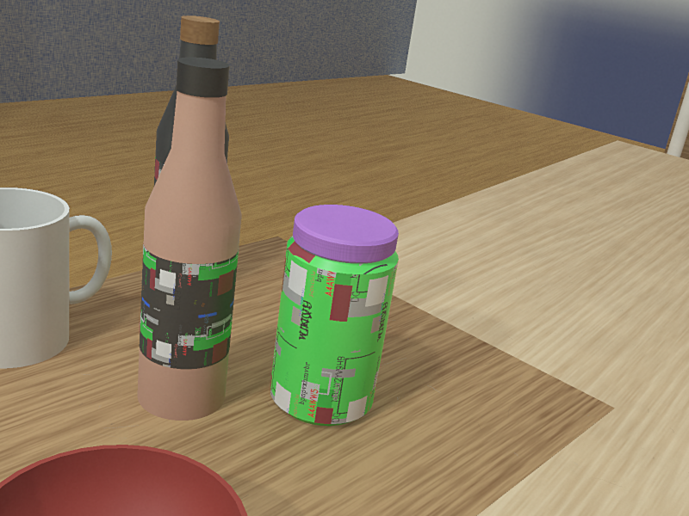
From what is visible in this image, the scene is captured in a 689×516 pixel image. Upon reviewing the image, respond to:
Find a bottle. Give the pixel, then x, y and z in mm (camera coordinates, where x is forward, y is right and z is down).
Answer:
(190, 255), at (478, -93, -1)

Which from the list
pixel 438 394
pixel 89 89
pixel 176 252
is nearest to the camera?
pixel 176 252

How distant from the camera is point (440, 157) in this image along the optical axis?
3744 millimetres

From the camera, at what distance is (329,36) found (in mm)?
5038

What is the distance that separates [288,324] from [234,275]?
0.05 m

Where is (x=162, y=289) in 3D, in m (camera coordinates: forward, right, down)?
(0.489, -0.113, 0.019)

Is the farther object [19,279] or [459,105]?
[459,105]

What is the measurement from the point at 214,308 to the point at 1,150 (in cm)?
277.8

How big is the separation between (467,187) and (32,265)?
9.653 ft

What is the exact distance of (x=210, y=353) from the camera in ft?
1.69

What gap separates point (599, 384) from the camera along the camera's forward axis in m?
0.65

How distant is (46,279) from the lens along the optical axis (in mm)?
545

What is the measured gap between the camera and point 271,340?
640 mm

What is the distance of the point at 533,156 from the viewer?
4.01 m

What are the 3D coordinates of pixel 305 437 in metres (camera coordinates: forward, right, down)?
(0.527, -0.026, 0.120)

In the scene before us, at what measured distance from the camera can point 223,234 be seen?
48.3 cm

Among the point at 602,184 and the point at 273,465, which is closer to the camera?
the point at 273,465

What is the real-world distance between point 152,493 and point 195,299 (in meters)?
0.12
